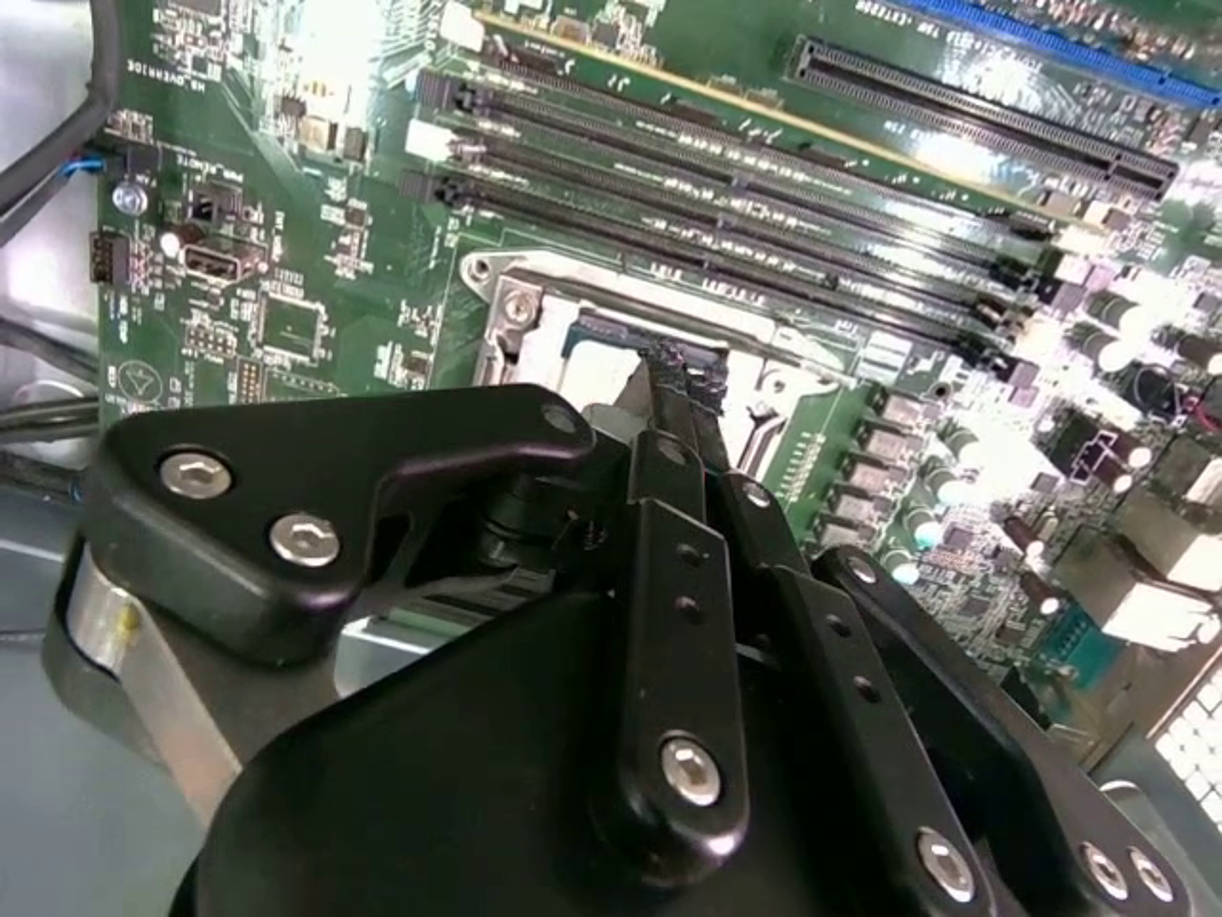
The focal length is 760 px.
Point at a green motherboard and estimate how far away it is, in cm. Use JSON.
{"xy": [905, 205], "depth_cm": 17.9}
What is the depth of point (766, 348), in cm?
19.6
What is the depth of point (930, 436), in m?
0.208
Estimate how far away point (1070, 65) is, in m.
0.165
